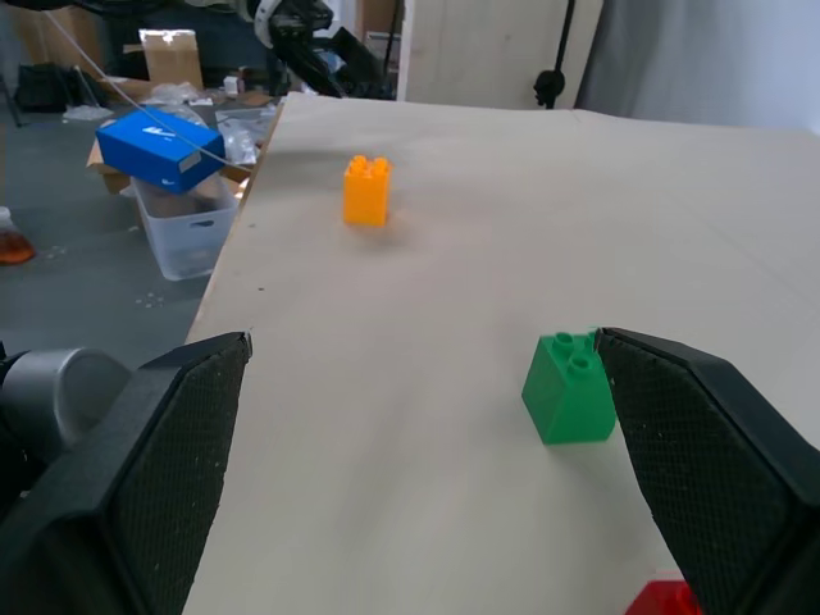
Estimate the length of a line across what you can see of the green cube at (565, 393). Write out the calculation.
Physical size ≈ 4.7 cm
Edge pixels: (551, 335), (578, 442)
Apparent size = √((578 − 551)² + (442 − 335)²) = 110 px
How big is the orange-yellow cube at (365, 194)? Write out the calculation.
Physical size ≈ 4.5 cm
Edge pixels: (364, 223), (368, 162)
Apparent size = √((368 − 364)² + (223 − 162)²) = 61 px
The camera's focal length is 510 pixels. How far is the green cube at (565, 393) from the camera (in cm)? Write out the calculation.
Distance from the camera = focal length × physical size ÷ apparent size = 510 × 4.7 ÷ 110 = 21.8 cm
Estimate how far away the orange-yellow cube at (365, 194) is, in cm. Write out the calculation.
Distance from the camera = focal length × physical size ÷ apparent size = 510 × 4.5 ÷ 61 = 37.6 cm
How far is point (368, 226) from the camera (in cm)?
36.7
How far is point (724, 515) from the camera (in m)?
0.07
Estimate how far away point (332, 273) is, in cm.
31.1
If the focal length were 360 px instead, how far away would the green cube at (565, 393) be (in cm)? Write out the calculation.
Distance from the camera = focal length × physical size ÷ apparent size = 360 × 4.7 ÷ 110 = 15.4 cm
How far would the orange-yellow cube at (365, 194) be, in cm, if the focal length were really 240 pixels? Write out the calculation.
Distance from the camera = focal length × physical size ÷ apparent size = 240 × 4.5 ÷ 61 = 17.7 cm
